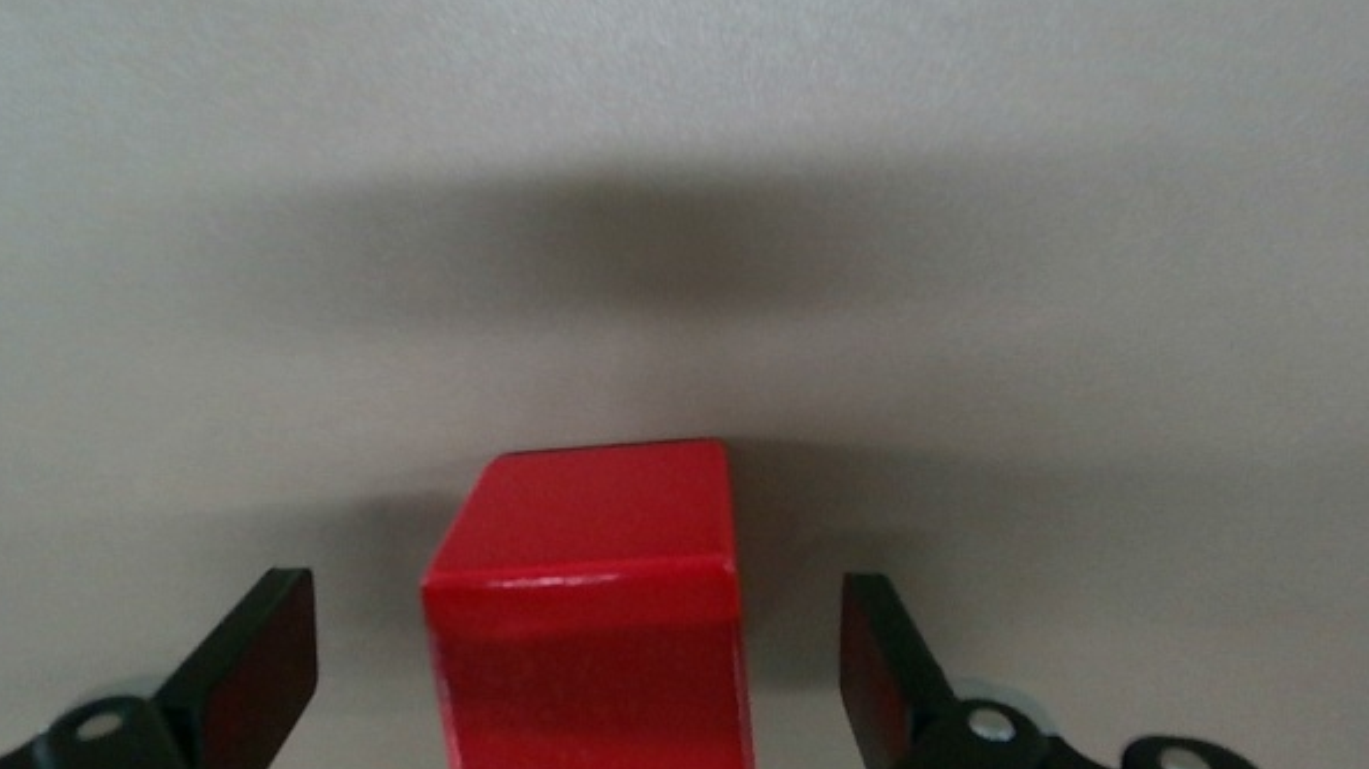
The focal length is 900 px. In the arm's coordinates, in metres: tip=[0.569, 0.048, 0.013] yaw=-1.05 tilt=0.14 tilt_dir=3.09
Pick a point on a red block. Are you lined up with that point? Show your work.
Red block: pixel (580, 580)
Where the gripper would land: (581, 593)
Gap right in the picture ≈ 0.005 m
Gap up in the picture ≈ 0.018 m
Picture right, in the arm's axes = (cos(yaw), sin(yaw)) = (cos(-1.05), sin(-1.05)) = (0.498, -0.867)
Picture up, in the arm's axes = (-sin(yaw), cos(yaw)) = (0.867, 0.498)
Move = gap right * picture right + gap up * picture up = 0.005 * (0.498, -0.867) + 0.018 * (0.867, 0.498) = (0.018, 0.005) m
Target = tip + move = (0.569, 0.048) + (0.018, 0.005) = (0.587, 0.053) m
Length of the move = sqrt(0.018^2 + 0.005^2) = 0.019 m
Lined up (within 0.02 m)? 0.019 < 0.02, so yes
